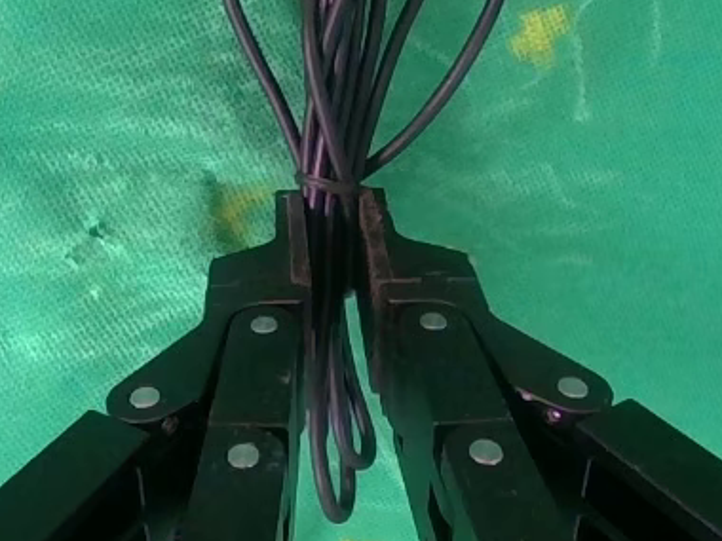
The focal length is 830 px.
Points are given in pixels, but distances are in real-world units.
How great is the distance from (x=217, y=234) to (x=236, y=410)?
0.293ft

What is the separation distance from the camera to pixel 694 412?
244 mm

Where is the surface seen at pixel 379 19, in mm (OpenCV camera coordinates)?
(3, -47, 152)

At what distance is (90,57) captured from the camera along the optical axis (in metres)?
0.160

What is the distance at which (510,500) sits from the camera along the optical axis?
0.086m

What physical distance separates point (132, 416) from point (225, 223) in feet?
0.290

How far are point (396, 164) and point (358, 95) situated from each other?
1.50 inches

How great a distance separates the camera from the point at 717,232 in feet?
0.732

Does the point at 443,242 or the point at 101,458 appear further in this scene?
the point at 443,242

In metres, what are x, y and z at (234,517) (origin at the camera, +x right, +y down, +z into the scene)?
(-0.013, 0.024, 0.082)

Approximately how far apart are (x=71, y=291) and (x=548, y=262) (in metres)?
0.114

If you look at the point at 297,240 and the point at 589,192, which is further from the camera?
the point at 589,192

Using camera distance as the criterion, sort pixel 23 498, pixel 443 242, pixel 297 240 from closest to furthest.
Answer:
pixel 23 498 < pixel 297 240 < pixel 443 242

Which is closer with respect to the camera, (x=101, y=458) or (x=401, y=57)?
(x=101, y=458)

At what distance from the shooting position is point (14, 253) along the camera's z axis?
0.169m

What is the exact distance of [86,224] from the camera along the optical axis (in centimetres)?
17.2

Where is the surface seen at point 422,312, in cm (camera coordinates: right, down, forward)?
(0.8, 0.6, 12.1)

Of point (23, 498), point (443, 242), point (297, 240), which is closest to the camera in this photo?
point (23, 498)

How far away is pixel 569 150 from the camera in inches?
7.93

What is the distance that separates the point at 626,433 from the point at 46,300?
124 mm

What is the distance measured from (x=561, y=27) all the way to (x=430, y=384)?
116mm

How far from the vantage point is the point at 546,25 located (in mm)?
188

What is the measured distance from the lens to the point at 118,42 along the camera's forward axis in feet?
0.527
